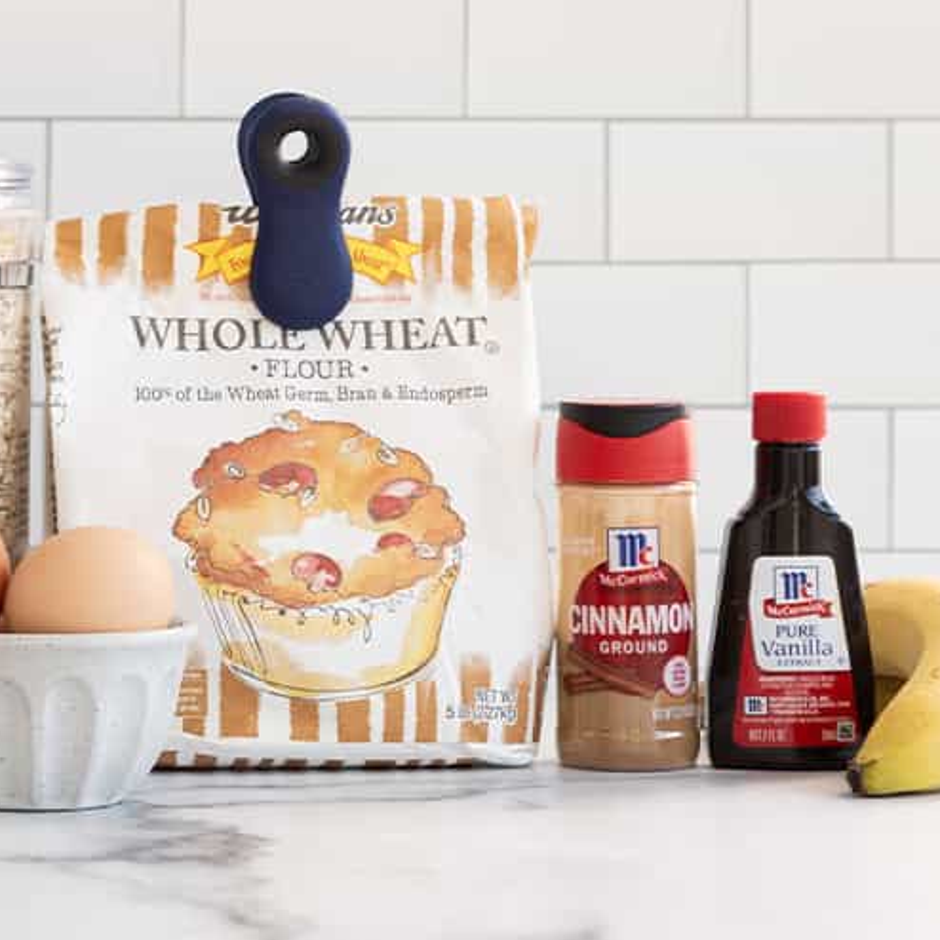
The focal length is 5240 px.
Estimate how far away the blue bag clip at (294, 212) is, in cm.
155.3
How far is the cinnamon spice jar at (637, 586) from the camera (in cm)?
155.0
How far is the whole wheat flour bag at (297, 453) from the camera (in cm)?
155.5
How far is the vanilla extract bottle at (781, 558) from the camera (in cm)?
154.8
